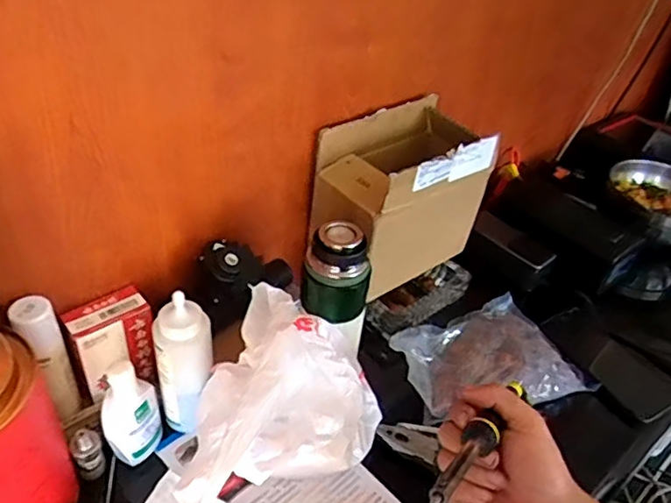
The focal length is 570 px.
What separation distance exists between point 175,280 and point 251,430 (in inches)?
9.10

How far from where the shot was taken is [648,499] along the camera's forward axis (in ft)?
2.97

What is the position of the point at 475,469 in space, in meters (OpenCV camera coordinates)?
(0.106, 0.165, 0.436)

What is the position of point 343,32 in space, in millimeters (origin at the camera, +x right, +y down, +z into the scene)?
(8, -218, 572)

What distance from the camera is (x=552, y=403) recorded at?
64.8 cm

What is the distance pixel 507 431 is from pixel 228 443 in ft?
0.69

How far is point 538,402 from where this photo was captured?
64.2 cm

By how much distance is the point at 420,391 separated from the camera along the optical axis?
2.004 ft

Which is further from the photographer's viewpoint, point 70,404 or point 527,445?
point 70,404

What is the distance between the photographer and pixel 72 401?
54.4 cm

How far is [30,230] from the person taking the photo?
0.47m

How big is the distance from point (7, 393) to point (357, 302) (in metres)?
0.29

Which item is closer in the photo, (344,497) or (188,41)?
(188,41)

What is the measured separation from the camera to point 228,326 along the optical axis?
0.57 m

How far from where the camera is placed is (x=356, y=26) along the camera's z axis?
594 mm

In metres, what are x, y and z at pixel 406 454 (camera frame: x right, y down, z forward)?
(0.070, 0.200, 0.567)

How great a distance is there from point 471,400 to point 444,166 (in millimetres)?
257

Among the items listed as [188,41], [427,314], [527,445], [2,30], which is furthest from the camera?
[427,314]

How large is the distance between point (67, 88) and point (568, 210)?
2.173ft

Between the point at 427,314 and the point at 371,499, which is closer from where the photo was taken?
the point at 371,499

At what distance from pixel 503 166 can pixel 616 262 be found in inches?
9.90

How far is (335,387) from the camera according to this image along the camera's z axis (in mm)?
467

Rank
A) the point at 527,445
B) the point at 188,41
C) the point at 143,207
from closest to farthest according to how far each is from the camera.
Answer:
the point at 527,445 → the point at 188,41 → the point at 143,207
